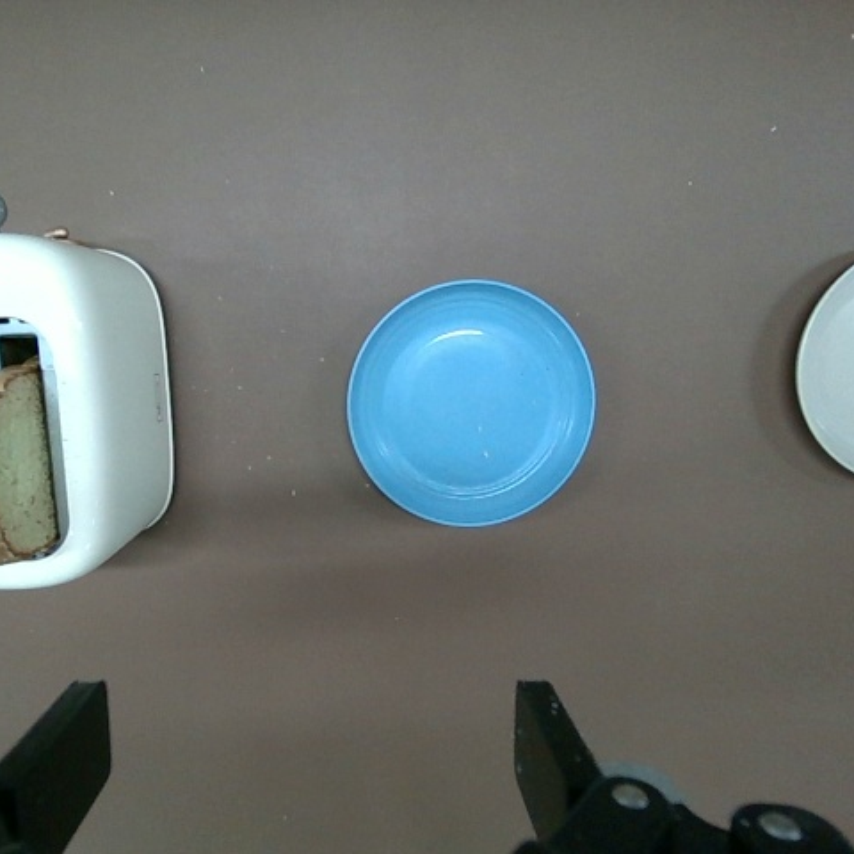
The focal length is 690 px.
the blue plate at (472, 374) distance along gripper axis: 16.0 in
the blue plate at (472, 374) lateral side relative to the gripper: right
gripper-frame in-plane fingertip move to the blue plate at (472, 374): 4.0 in right; 3.0 in up
